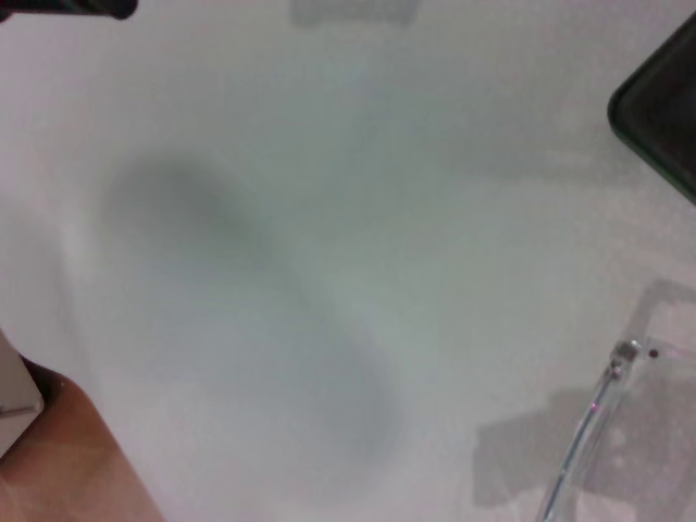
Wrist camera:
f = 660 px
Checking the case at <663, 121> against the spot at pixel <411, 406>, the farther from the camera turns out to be the spot at pixel <411, 406>.
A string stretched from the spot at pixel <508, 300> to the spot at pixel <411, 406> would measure 2.1 inches.
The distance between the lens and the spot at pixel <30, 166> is 13.4 inches.
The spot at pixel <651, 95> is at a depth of 8.0 inches.
